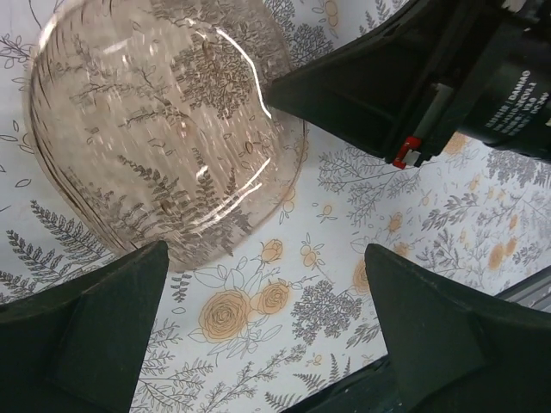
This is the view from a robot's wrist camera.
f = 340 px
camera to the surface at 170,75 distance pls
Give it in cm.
about 18.7 cm
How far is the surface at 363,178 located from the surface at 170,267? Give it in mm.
about 173 mm
